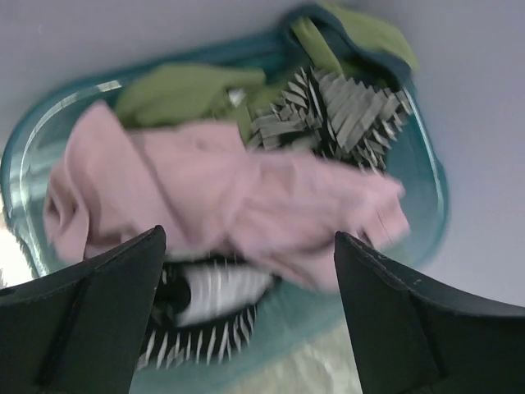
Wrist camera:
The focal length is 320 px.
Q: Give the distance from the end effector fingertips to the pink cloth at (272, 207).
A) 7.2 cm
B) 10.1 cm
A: B
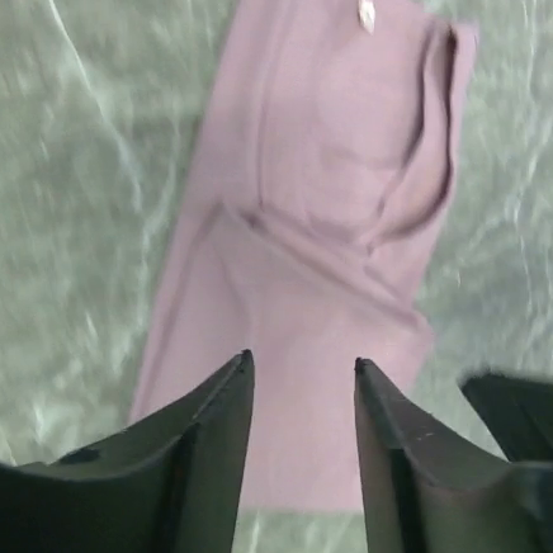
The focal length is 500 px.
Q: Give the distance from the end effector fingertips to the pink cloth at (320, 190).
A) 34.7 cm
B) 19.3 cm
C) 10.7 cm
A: B
